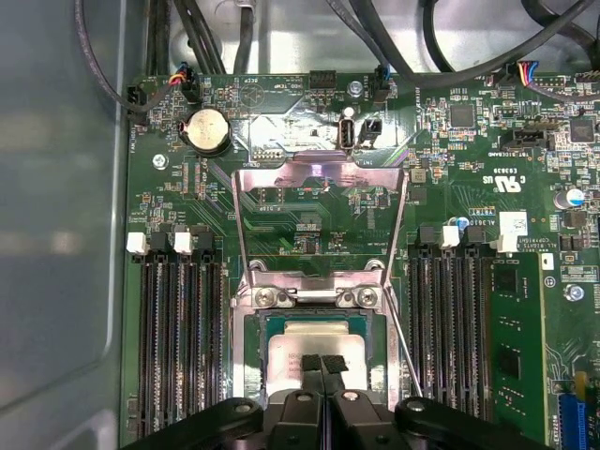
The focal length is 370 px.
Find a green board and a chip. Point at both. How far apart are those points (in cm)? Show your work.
Green board: at (470, 169), depth ≈ 17.8 cm
Chip: at (461, 112), depth ≈ 18.0 cm
Gap in the image plane ≈ 2.8 cm
Depth gap = 18.0 - 17.8 = 0.2 cm
Straight-line distance = √(gap in the image plane² + depth gap²) = √(2.8² + 0.2²) = 2.8 cm
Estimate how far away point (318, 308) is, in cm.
16.8
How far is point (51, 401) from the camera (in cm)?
12.9
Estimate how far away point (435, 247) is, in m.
0.17
